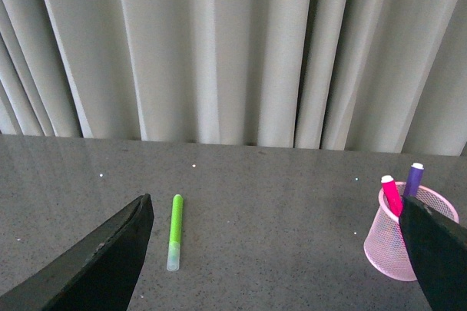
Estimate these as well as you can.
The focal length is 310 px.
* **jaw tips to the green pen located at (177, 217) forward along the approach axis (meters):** 0.26
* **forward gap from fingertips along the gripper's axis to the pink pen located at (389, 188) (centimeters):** 21
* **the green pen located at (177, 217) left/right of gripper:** left
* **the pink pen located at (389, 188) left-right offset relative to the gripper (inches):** right: 7
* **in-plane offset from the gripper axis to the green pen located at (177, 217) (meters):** left: 0.11 / down: 0.26
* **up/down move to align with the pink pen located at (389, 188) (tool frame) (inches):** down: 6
